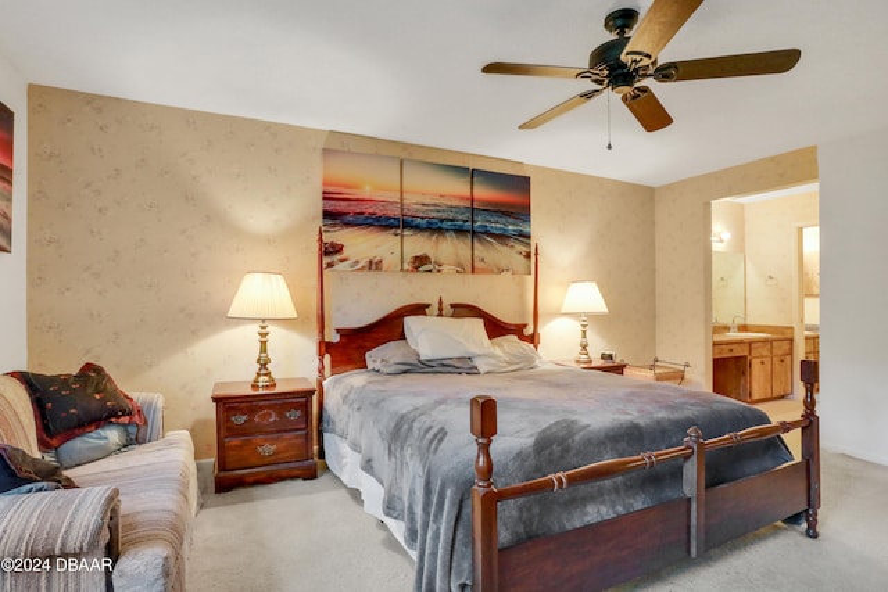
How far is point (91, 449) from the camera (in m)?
2.158
